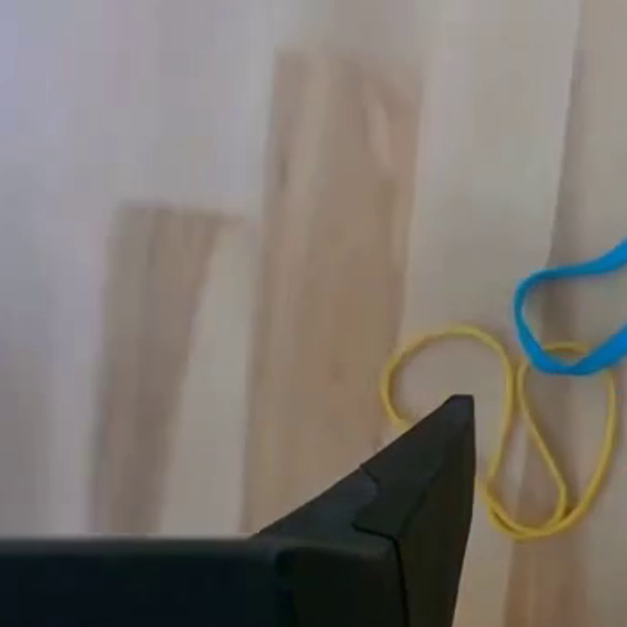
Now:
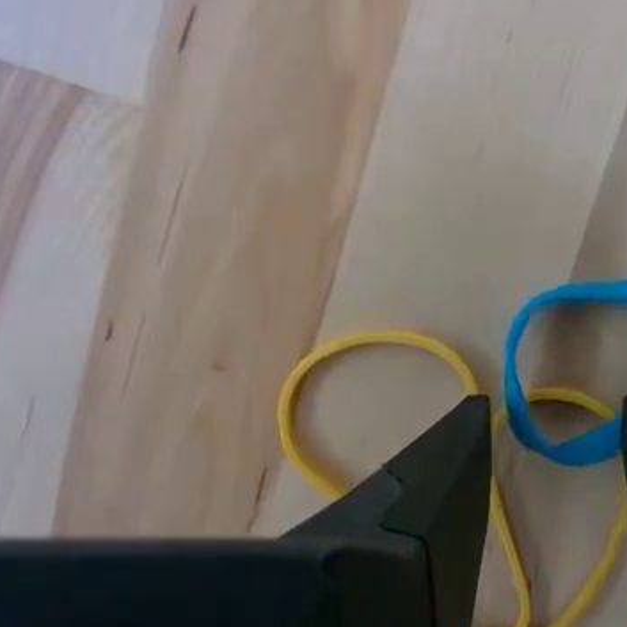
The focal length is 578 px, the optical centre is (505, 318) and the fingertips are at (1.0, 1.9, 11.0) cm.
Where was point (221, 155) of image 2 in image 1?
[317, 245]
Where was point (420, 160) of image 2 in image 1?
[443, 220]
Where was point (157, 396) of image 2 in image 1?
[299, 403]
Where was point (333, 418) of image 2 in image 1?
[416, 391]
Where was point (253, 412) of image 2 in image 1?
[365, 399]
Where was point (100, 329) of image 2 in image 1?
[254, 367]
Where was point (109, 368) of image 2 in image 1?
[264, 393]
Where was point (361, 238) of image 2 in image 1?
[414, 277]
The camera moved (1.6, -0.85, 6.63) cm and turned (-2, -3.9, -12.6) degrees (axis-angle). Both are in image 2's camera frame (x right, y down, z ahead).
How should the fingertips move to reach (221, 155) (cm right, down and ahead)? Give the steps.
Same point in image 1: (317, 245)
Lens distortion: small
Without the rotation = (317, 245) rotated by (2, 3.9, 12.6) degrees = (381, 191)
Parallax in x = 381 - 221 = 160 px
Pixels from centre = 381 - 505 = -124 px
Depth = (focal length · move right - pixels from centre · move ahead) / parallax = (578 · 1.6 - (-124) · 6.63) / 160 = (924.8 - (-822.12)) / 160 = 1746.92 / 160 = 10.9 cm
Right of the camera = (x - centre x) · depth / focal length = (221 - 505) · 10.9 / 578 = -5.4 cm
Down from the camera = (y - centre y) · depth / focal length = (155 - 318) · 10.9 / 578 = -3.1 cm
Offset = (right, down, depth) - fingertips = (-5.4, -3.1, 10.9) - (1.0, 1.9, 11.0) = (-6.4, -5.0, -0.1) cm
Would the fingertips close on that exact spot? no
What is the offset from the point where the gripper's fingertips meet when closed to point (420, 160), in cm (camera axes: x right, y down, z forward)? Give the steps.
Same point in image 1: (443, 220)
Lens distortion: small
Without the rotation = (443, 220) rotated by (2, 3.9, 12.6) degrees = (507, 193)
Parallax in x = 507 - 420 = 87 px
Pixels from centre = 507 - 505 = 2 px
Depth = (focal length · move right - pixels from centre · move ahead) / parallax = (578 · 1.6 - 2 · 6.63) / 87 = (924.8 - 13.26) / 87 = 911.54 / 87 = 10.5 cm
Right of the camera = (x - centre x) · depth / focal length = (420 - 505) · 10.5 / 578 = -1.5 cm
Down from the camera = (y - centre y) · depth / focal length = (160 - 318) · 10.5 / 578 = -2.9 cm
Offset = (right, down, depth) - fingertips = (-1.5, -2.9, 10.5) - (1.0, 1.9, 11.0) = (-2.5, -4.8, -0.5) cm
Would the fingertips close on that exact spot? no
